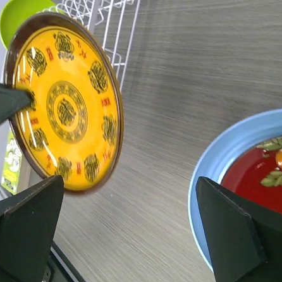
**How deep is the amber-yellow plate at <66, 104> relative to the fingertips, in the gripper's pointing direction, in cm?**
Roughly 9.0 cm.

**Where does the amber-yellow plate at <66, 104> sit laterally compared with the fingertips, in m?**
0.057 m left, roughly.

